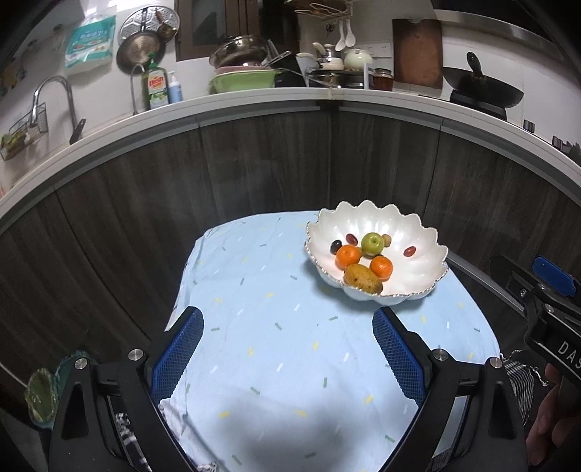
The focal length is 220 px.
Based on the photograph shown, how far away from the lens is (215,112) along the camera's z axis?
0.461 meters

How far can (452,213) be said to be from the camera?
46.9 cm

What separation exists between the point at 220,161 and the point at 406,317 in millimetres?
557

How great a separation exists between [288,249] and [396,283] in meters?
0.241

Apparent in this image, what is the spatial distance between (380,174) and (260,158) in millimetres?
368

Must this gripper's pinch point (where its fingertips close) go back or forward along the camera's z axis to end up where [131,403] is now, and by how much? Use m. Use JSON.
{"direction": "back", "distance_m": 0.088}

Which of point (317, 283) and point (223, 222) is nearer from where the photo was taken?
point (317, 283)

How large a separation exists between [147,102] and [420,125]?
994 mm

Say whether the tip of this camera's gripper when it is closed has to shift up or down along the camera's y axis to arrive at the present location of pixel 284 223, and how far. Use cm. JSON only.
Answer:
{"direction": "up", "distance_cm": 9.5}

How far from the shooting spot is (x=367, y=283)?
349 millimetres

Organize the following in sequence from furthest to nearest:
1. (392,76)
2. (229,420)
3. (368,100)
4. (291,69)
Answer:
1. (291,69)
2. (392,76)
3. (368,100)
4. (229,420)

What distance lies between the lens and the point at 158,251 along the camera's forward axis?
550 mm

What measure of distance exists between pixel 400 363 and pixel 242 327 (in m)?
0.301

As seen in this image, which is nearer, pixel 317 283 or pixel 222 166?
pixel 317 283

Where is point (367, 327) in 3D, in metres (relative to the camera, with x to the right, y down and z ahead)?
(0.129, 0.131, 0.327)

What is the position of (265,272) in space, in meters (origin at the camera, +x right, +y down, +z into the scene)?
(-0.045, 0.052, 0.436)

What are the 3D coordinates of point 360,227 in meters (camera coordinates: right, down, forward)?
(0.170, -0.044, 0.506)

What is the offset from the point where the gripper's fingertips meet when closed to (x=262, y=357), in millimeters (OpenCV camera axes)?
(-37, 128, 167)

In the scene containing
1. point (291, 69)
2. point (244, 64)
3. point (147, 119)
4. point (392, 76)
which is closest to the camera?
point (147, 119)

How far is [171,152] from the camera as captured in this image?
0.450 m

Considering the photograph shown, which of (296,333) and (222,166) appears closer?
(296,333)

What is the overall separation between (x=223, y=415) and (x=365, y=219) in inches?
19.10

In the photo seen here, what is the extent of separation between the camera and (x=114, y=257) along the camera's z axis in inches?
18.41

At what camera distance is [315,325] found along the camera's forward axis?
338 mm

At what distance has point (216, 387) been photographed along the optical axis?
0.255 metres

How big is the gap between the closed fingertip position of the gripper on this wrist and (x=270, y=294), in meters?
0.271

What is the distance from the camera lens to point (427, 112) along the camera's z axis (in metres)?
0.386
